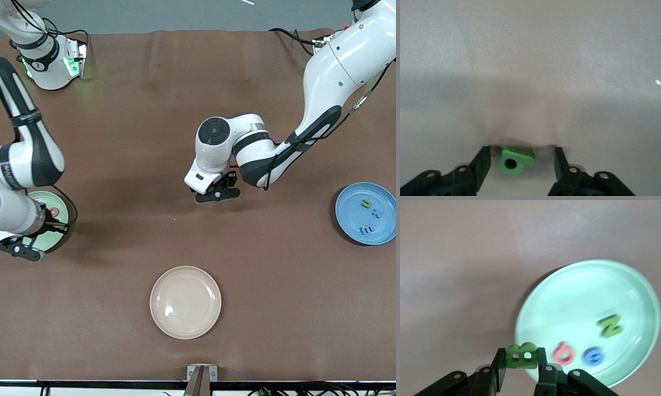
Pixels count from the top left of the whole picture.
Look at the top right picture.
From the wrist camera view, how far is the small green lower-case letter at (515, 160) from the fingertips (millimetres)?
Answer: 17 mm
